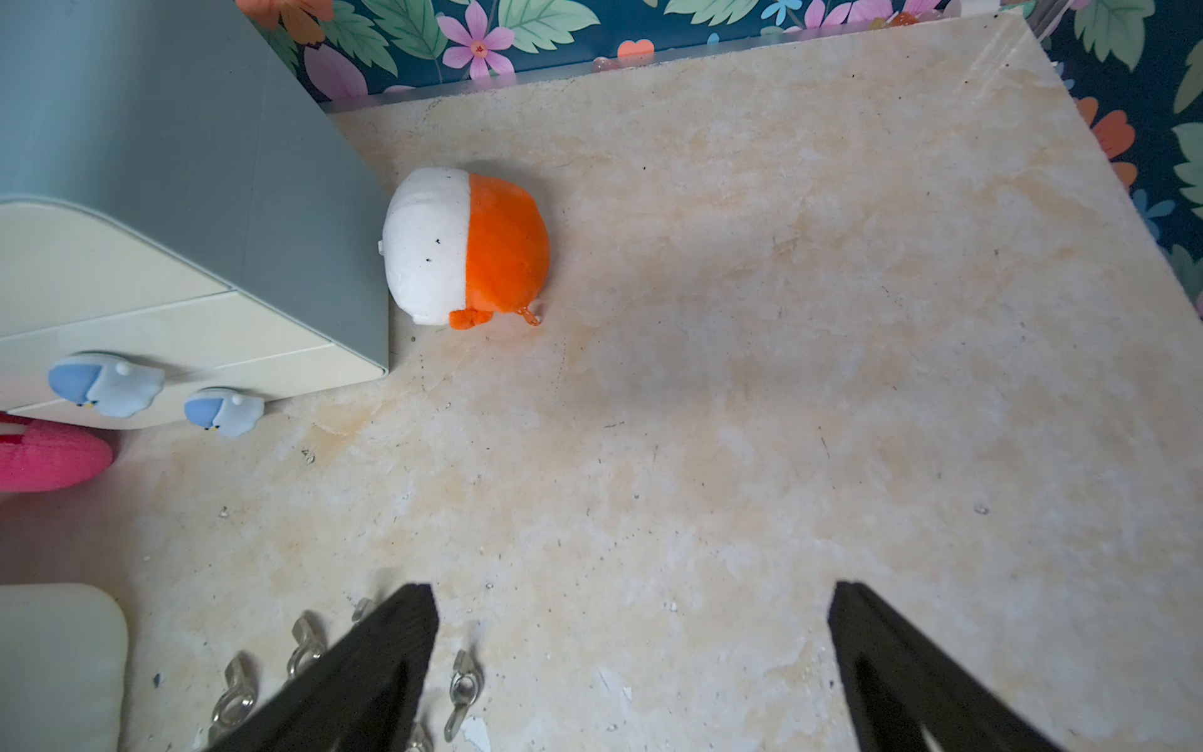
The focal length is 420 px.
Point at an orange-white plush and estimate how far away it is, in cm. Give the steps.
Pixel: (465, 246)
Endpoints: (382, 239), (549, 261)
Apparent size = sqrt((549 - 382)^2 + (261 - 239)^2) = 168 px
True size ≈ 9.3 cm
Depth = focal length * true size / apparent size = 420 * 9.3 / 168 = 23.3 cm
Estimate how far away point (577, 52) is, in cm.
36.2
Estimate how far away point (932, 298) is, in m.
0.272
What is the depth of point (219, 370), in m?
0.218
